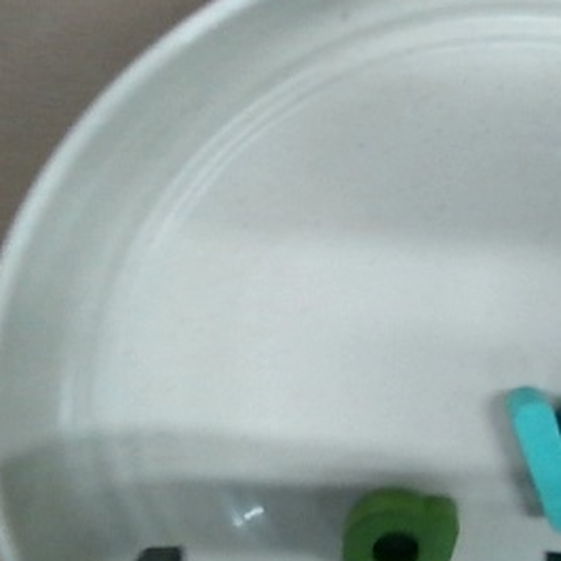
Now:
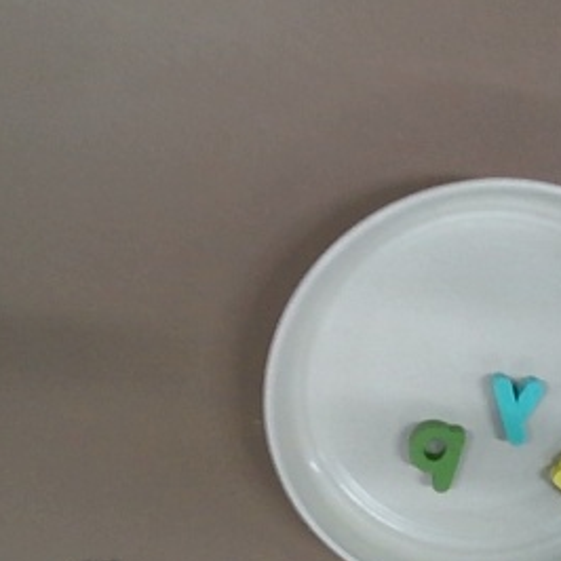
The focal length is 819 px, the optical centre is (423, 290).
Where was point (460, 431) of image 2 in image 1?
[448, 506]
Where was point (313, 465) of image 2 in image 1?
out of view
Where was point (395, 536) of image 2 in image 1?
out of view
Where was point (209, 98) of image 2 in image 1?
out of view
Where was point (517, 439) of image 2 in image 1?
out of view
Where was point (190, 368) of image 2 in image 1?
out of view
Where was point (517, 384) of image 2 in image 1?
out of view
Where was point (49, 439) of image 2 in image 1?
out of view
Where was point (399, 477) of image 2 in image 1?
out of view
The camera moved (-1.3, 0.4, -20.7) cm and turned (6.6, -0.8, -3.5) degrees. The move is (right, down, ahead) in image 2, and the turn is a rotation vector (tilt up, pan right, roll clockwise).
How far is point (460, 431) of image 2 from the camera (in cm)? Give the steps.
In image 1: (448, 506)
Lens distortion: small
Without the rotation = (448, 506) rotated by (-6.6, 0.8, 3.5) degrees = (444, 612)
Shift in y = 612 - 431 = 181 px
Pixels from centre = 612 - 290 = 322 px
Depth = (focal length · move down - pixels from centre · move ahead) / shift = (819 · 0.4 - 322 · (-20.7)) / 181 = (327.6 - (-6665.4)) / 181 = 6993 / 181 = 38.6 cm
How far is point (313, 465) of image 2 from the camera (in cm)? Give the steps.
In image 1: out of view, so can't triangulate
Depth ≈ 37.8 cm
